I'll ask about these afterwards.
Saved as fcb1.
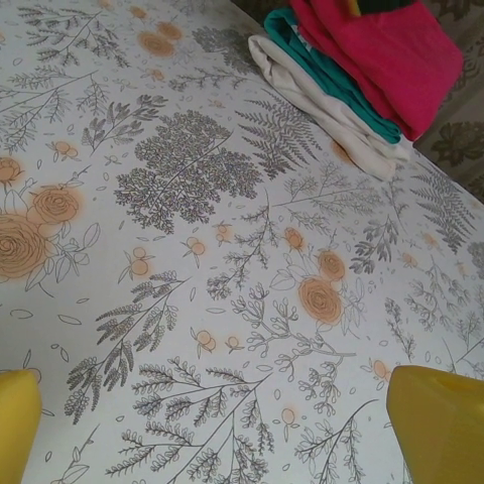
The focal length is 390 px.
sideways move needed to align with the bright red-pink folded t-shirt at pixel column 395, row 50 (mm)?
185 mm to the right.
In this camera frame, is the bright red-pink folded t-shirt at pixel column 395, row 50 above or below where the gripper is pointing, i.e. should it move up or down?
Up.
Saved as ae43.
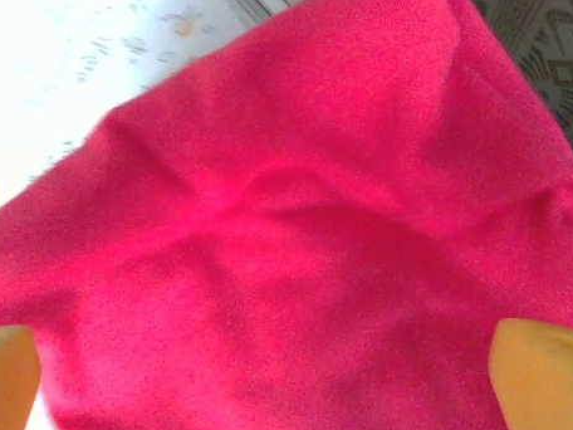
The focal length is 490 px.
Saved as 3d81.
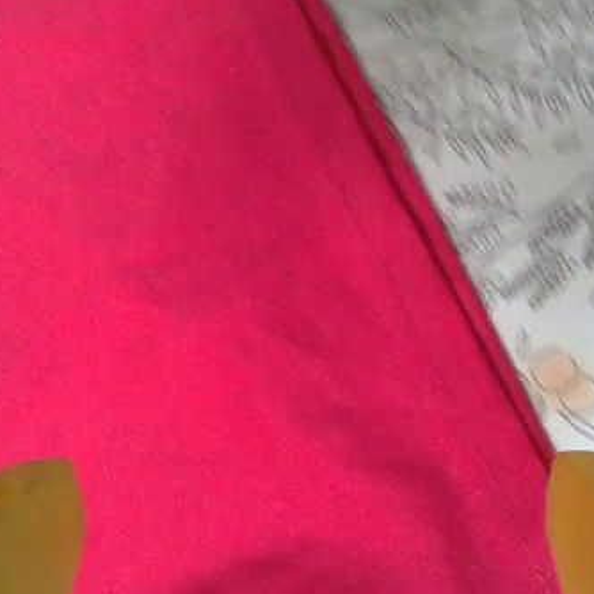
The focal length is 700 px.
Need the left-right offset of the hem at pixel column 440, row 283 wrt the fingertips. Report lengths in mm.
34 mm to the right.
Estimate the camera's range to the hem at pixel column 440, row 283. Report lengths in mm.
177 mm.
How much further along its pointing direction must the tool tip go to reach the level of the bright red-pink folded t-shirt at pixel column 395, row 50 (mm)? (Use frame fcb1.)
365 mm.
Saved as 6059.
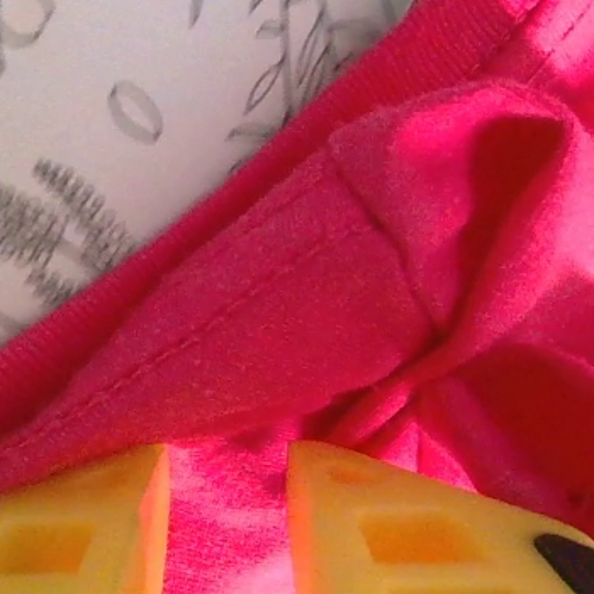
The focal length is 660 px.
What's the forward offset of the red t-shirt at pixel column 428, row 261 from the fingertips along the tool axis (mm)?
8 mm.
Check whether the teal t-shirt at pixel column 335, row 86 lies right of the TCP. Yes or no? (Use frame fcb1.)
Yes.
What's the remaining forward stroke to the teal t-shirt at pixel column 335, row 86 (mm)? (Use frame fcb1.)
393 mm.
